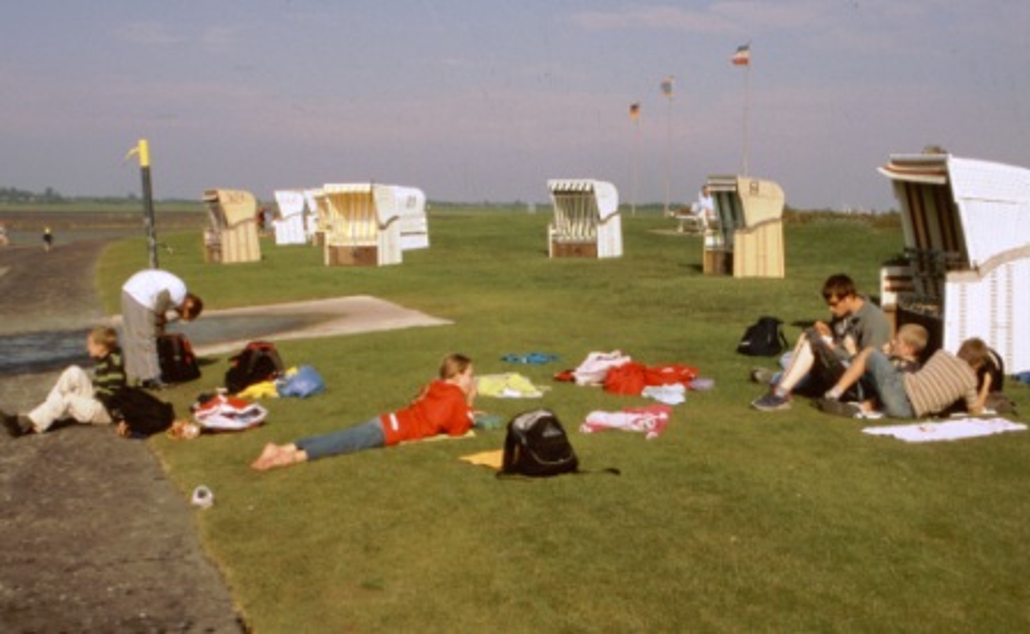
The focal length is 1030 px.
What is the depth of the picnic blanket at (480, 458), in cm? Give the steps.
Opposite edges: (459, 459), (502, 459)
Actual size ≈ 35.4 cm
Apparent size = 502 - 459 = 43 px
Distance = focal length × actual size / apparent size = 1030 × 35.4 / 43 = 848.0 cm
